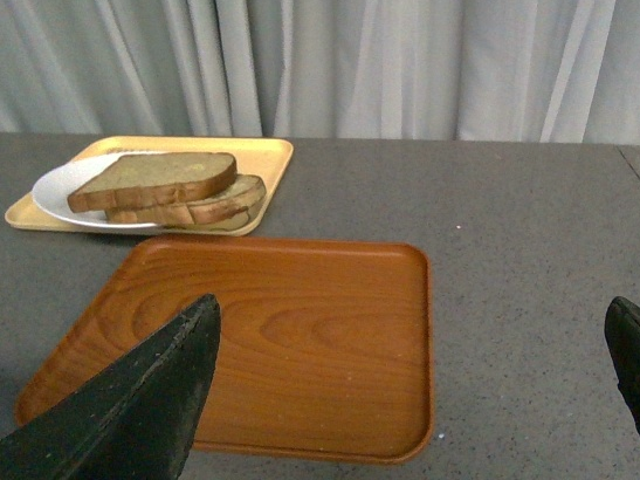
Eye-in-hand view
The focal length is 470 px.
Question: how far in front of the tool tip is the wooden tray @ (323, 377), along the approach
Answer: 6.7 inches along the approach axis.

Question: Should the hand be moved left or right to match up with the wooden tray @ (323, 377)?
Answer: I'd say left.

